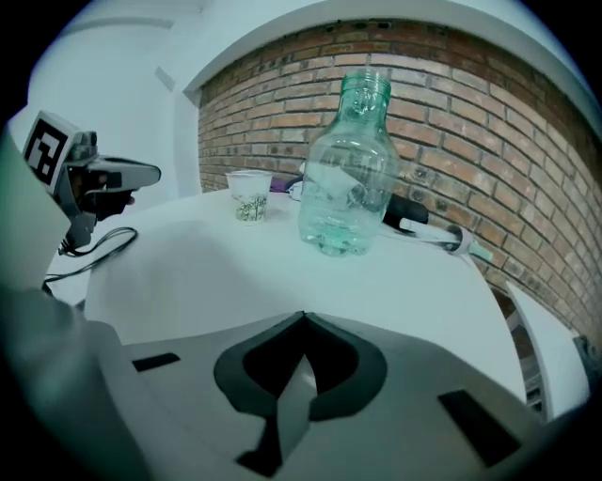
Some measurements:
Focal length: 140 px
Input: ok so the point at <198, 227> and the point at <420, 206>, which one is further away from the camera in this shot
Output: The point at <420, 206> is further away.
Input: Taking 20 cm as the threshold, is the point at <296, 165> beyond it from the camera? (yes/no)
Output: yes
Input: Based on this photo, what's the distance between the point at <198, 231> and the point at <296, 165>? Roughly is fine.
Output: approx 42 cm
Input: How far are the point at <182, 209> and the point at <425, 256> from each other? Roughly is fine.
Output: They're about 56 cm apart.
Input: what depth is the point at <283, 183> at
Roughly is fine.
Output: Roughly 49 cm.
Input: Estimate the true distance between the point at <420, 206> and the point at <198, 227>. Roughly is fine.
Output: That's roughly 45 cm.
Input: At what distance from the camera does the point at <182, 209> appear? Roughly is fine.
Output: I'd say 29 cm.
